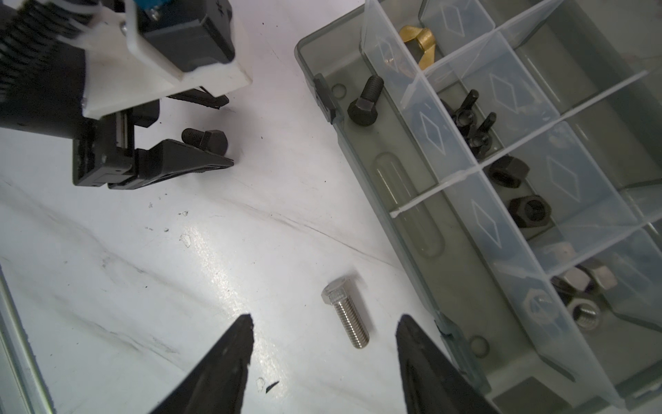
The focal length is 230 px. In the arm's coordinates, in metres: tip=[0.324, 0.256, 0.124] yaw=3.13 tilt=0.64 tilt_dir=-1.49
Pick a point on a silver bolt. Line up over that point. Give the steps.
Silver bolt: pixel (345, 316)
Spot straight below the gripper: (333, 292)
Error right in the picture ≈ 0.009 m
Error up in the picture ≈ -0.018 m
Picture right, in the arm's axes = (cos(yaw), sin(yaw)) = (cos(3.13), sin(3.13)) = (-1.000, 0.012)
Picture up, in the arm's axes = (-sin(yaw), cos(yaw)) = (-0.012, -1.000)
Move = error right × picture right + error up × picture up = 0.009 × (-1.000, 0.012) + (-0.018) × (-0.012, -1.000) = (-0.009, 0.018) m
Goal = tip + move = (0.324, 0.256) + (-0.009, 0.018) = (0.315, 0.274) m
Length of the move = √((-0.009)² + 0.018²) = 0.02012 m
Lined up to begin with (within 0.02 m)? 0.02012 ≥ 0.02, so no
